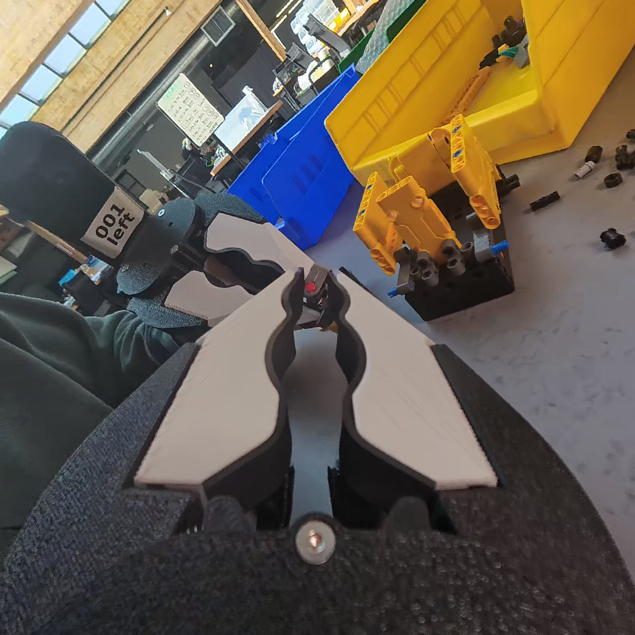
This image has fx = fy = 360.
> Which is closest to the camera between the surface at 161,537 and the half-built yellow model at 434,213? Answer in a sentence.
Measured from the camera, the closer of the surface at 161,537 and the half-built yellow model at 434,213 is the surface at 161,537.
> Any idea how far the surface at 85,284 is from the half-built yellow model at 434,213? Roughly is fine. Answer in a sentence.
The distance separating the surface at 85,284 and the half-built yellow model at 434,213 is roughly 416 centimeters.
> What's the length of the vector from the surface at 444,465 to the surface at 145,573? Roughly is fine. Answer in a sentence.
From the surface at 444,465 to the surface at 145,573 it is 5 centimeters.
